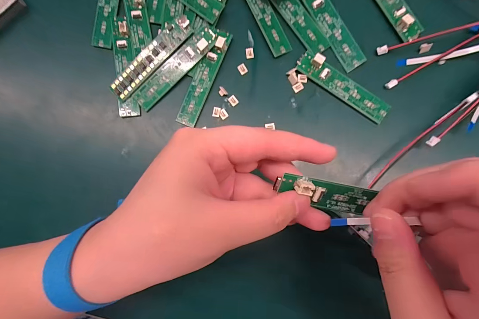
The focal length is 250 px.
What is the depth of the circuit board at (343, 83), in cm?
20.1
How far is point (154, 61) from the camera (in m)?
0.200
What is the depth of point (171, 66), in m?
0.201
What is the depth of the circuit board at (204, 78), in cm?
20.5
